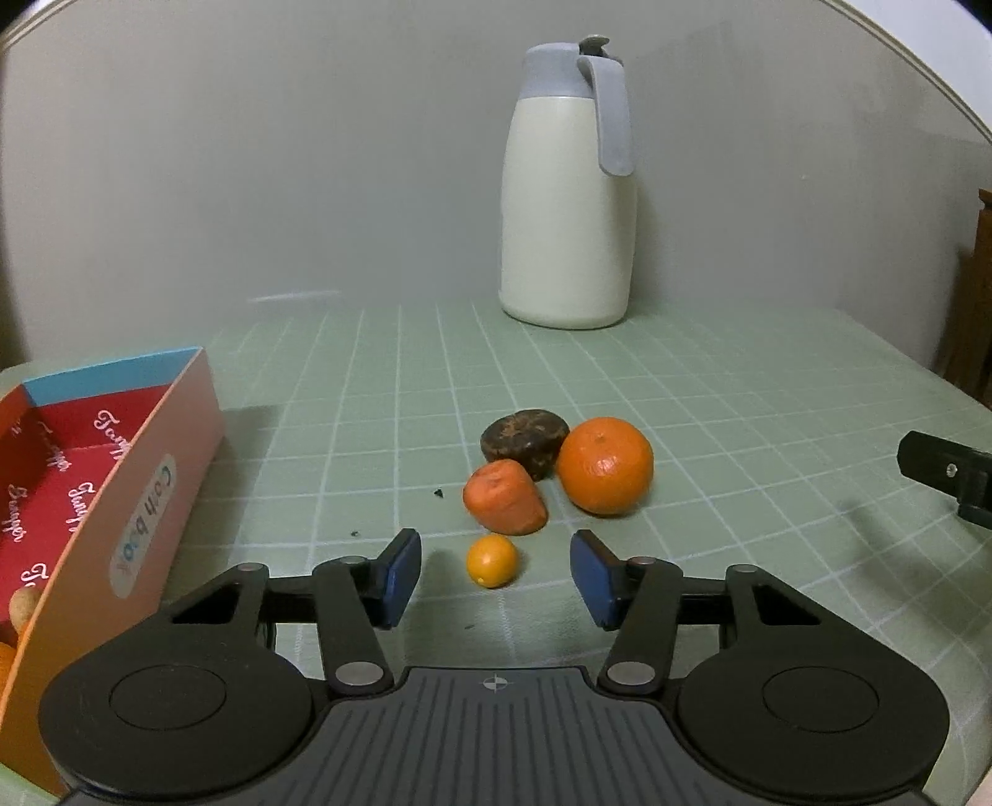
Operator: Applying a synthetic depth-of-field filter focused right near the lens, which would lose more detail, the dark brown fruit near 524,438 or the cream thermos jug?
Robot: The cream thermos jug.
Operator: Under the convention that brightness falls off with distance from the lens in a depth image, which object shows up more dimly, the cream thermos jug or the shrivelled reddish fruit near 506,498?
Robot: The cream thermos jug.
